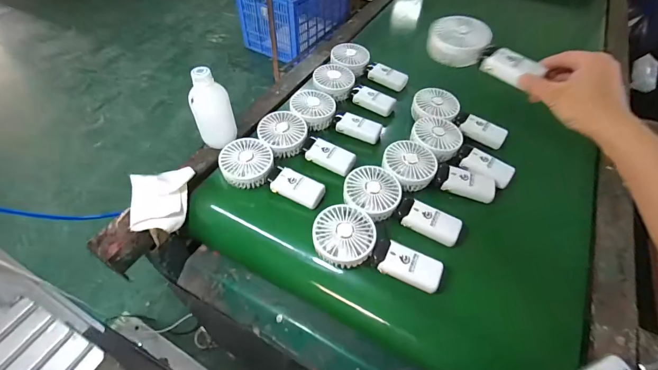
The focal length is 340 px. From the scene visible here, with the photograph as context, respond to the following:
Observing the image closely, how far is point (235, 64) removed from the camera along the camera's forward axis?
220.8 centimetres

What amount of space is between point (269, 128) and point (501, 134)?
42.8 cm

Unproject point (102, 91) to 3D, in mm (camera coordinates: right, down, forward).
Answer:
(-1352, -558, 2023)

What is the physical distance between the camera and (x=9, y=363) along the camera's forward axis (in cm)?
33.9

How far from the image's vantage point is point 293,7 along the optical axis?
1945mm

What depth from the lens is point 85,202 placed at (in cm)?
142.7

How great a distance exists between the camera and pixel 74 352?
34.6cm

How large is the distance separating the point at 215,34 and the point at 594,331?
267.0cm

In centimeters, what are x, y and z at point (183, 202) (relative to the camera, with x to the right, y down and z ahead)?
(-24.0, 2.8, 56.0)

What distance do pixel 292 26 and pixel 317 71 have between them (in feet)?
4.804

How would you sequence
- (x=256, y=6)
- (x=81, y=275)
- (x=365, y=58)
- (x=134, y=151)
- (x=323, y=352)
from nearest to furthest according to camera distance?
(x=323, y=352), (x=365, y=58), (x=81, y=275), (x=134, y=151), (x=256, y=6)

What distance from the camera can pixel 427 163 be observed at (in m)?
0.560

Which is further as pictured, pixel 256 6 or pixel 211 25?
pixel 211 25

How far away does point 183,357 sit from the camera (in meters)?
1.031

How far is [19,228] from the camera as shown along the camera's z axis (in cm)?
130.5

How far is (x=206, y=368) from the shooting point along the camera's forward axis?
103.0 centimetres

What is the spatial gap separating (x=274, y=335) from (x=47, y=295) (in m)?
0.375

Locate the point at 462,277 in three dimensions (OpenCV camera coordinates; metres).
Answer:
(0.214, 0.148, 0.544)

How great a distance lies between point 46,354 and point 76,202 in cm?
133.4

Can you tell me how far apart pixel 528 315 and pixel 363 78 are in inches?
22.14

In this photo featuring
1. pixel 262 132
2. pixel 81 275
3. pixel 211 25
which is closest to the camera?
pixel 262 132

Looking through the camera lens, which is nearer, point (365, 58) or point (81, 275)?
point (365, 58)

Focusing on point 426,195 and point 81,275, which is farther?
point 81,275
